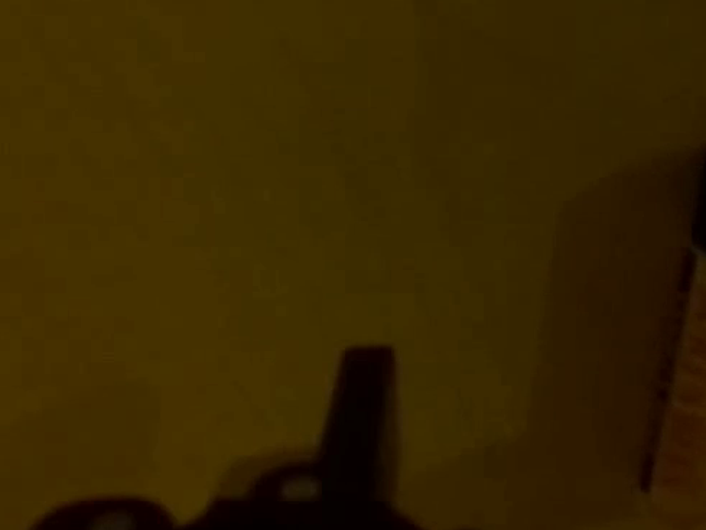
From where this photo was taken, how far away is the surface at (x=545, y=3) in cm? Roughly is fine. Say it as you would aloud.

Sixteen centimetres

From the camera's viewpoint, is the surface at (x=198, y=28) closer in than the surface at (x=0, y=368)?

Yes

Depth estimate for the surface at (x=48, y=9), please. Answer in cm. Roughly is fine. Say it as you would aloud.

Eighteen centimetres

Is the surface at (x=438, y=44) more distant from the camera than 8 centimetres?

Yes

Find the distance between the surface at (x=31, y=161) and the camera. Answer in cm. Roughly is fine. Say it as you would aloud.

Nineteen centimetres

